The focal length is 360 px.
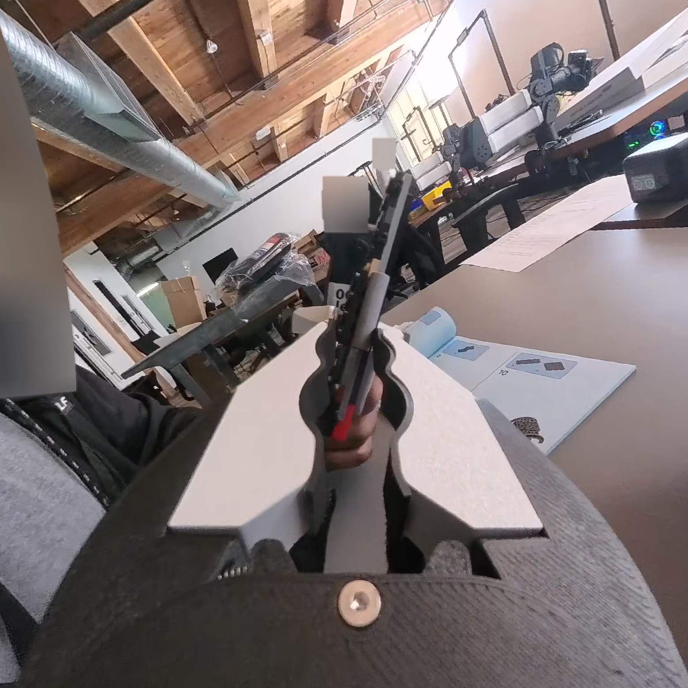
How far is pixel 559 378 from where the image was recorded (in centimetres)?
25.9

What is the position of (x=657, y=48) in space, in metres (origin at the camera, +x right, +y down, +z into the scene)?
(1.019, -0.951, 1.145)

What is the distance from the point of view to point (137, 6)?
2636mm

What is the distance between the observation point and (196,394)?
1.99 metres

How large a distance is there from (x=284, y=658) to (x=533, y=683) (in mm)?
31

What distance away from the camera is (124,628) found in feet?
0.17

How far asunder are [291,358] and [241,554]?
0.06 meters

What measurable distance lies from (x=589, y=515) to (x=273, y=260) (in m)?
1.83

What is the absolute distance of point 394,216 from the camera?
0.15m

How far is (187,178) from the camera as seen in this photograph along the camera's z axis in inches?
190.16

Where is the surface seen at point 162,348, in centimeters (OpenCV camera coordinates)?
(-93.9, 3.1, 191.4)

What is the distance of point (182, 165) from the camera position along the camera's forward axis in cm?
444.4

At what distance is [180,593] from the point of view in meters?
0.05

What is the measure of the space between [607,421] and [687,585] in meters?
0.10

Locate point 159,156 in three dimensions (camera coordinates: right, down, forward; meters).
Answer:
(-1.896, -1.936, 3.901)

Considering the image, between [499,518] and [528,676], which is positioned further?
[499,518]

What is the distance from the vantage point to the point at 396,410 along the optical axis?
0.10m

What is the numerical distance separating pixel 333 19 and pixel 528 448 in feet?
21.15

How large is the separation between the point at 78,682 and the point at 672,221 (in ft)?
1.76
